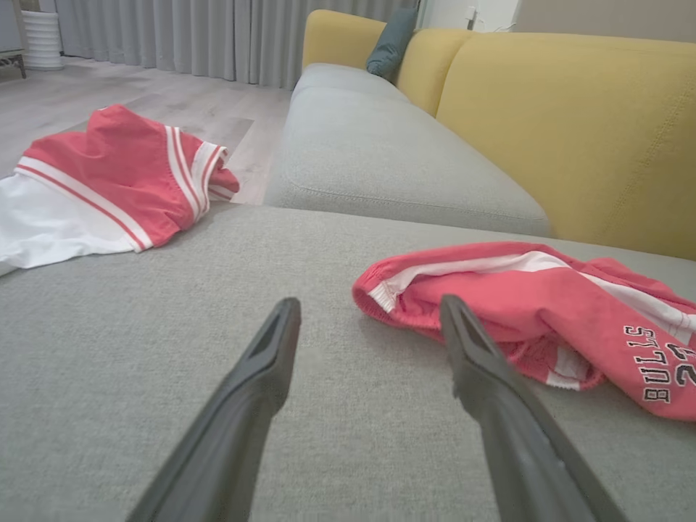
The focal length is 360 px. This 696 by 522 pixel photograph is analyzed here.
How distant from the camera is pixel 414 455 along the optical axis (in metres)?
0.187

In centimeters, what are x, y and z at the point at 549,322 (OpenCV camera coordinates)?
(12.5, 3.8, 21.0)

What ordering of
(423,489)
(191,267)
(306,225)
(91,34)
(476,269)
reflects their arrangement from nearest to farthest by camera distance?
(423,489) → (476,269) → (191,267) → (306,225) → (91,34)

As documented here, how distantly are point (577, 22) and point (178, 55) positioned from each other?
10.806 feet

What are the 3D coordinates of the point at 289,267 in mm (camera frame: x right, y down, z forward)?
(-51, 6, 317)

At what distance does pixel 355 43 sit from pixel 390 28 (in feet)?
1.173

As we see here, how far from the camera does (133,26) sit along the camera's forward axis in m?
3.150

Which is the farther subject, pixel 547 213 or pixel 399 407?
pixel 547 213

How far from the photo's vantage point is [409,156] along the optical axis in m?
0.736

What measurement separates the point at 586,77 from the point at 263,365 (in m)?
0.903

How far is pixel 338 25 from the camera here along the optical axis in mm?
2484

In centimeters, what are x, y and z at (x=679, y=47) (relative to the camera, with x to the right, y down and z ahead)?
(56.5, -36.7, 55.8)

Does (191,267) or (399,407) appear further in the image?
(191,267)

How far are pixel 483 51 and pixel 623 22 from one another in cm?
40.8

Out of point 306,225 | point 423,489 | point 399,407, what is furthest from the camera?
point 306,225

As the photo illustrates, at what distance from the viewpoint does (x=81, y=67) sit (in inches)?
113.94

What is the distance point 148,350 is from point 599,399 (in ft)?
0.996

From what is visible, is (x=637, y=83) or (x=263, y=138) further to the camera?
(x=263, y=138)

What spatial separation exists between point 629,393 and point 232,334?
0.264 m

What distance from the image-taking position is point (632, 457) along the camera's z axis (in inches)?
7.81

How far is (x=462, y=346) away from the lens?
0.082 m

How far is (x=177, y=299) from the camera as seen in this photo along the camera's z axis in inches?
10.41

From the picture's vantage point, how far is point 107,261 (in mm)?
298
